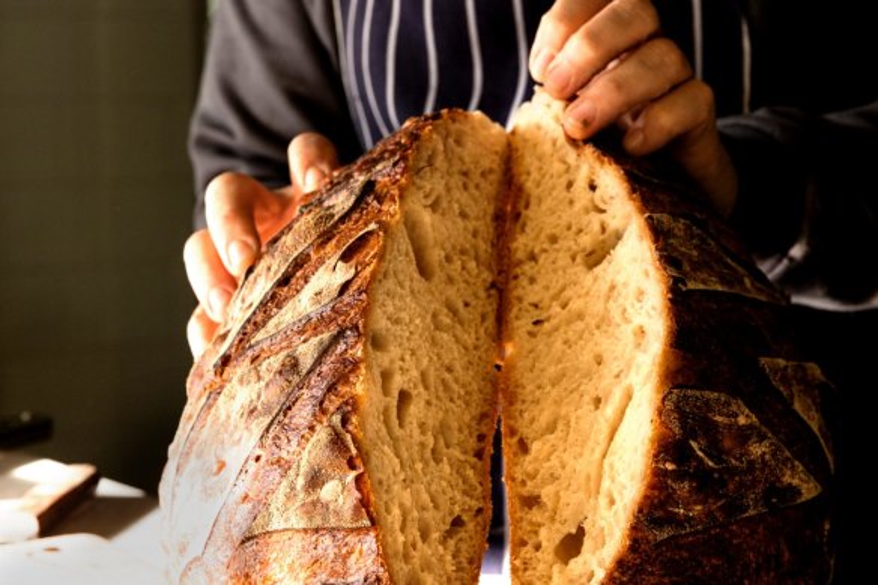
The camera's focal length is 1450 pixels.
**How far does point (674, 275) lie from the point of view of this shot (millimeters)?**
The camera is 562 millimeters from point (674, 275).

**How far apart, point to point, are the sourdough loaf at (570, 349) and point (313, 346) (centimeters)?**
~11.7 centimeters

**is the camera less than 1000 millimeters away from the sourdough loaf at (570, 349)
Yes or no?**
Yes.

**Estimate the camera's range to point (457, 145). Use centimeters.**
I'd estimate 63.2 centimeters.

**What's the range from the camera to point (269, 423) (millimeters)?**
Approximately 548 millimeters.

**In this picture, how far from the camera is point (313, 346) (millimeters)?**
549 millimeters from the camera.

